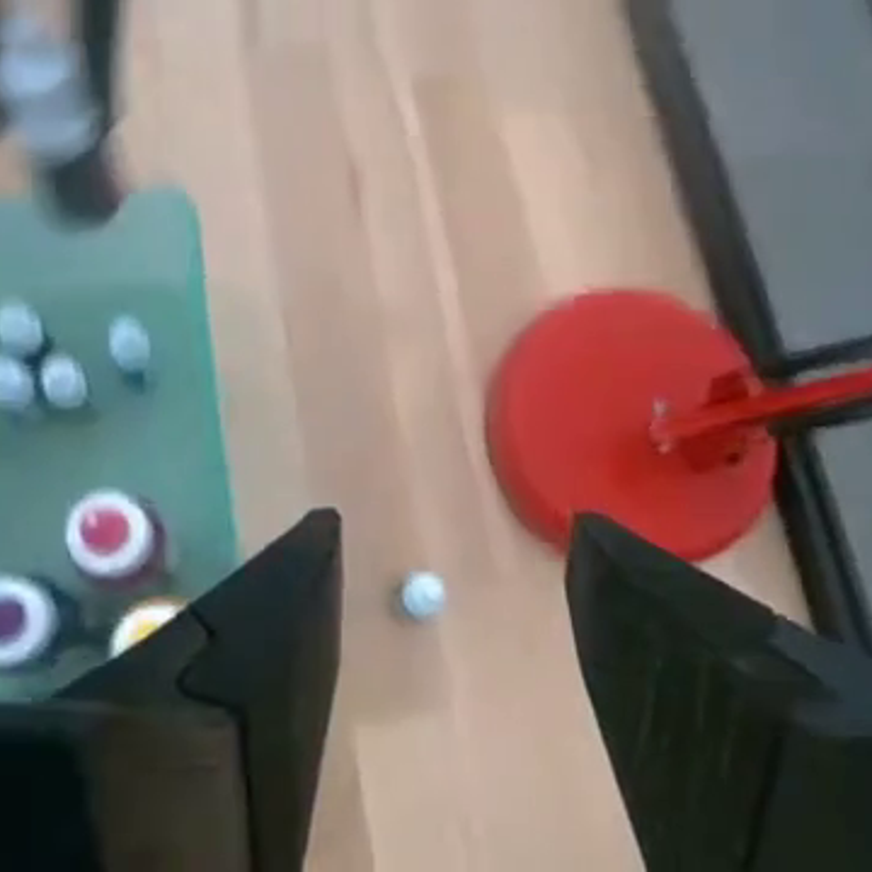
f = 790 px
Query: Suppose a grasp at the current spot misses the small white cap located at (66, 386). Seen from the camera, which side of the empty grasp is the small white cap located at (66, 386) on, right or left?
[A] left
[B] right
Result: A
Query: After a quarter turn to the left, which edge would the small white cap located at (66, 386) be closer to, the bottom or top?
[A] bottom
[B] top
Result: A
